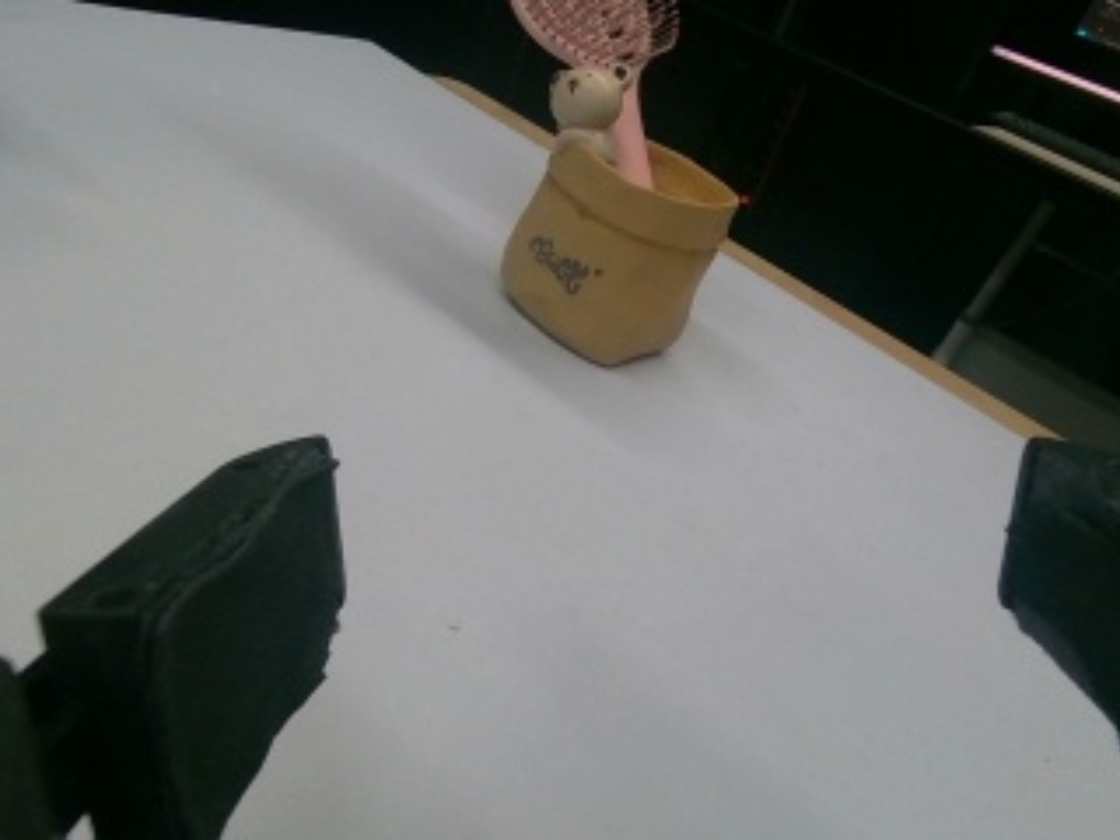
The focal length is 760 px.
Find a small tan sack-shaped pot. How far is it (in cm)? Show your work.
Position in the image: (610, 246)
Opposite edges: (530, 204), (696, 287)
Size in pixels = √((696 − 530)² + (287 − 204)²) = 186 px
True size ≈ 7.6 cm
Depth = focal length × true size / size in pixels = 760 × 7.6 / 186 = 31.1 cm
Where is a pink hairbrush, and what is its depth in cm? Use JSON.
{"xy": [617, 40], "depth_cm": 31.2}
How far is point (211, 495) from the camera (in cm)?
7.5
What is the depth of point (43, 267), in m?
0.246
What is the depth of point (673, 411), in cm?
31.1
